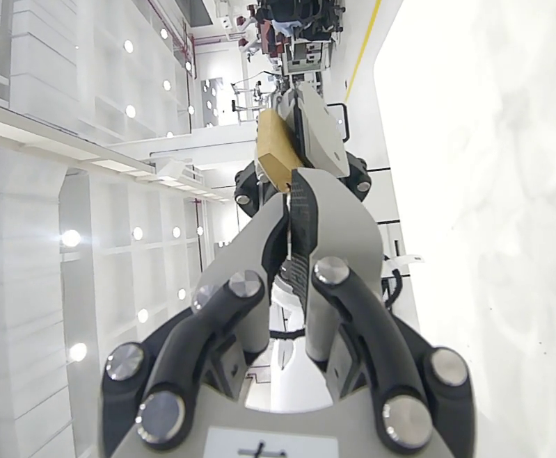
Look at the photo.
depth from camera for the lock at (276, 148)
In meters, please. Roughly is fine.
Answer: approx. 0.19 m
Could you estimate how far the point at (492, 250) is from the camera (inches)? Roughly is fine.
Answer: approx. 15 in
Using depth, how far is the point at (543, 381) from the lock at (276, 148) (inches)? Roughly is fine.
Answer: approx. 13 in
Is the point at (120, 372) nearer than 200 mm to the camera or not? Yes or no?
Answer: yes
